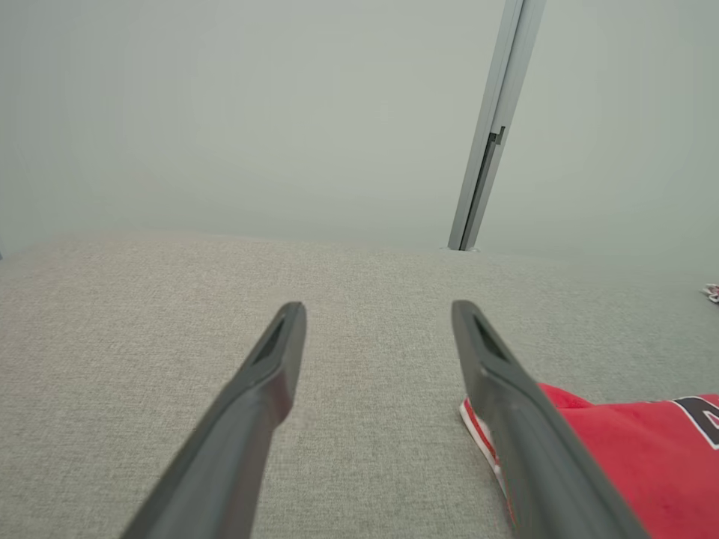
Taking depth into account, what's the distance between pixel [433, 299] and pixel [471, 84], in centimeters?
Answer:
about 45.7 cm
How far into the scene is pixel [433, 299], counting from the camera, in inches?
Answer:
about 14.7 in
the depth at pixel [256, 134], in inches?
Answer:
about 26.0 in
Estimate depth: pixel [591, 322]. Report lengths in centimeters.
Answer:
about 35.7 cm
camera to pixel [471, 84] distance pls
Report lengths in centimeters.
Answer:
about 63.0 cm
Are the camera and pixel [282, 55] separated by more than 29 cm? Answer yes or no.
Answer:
yes
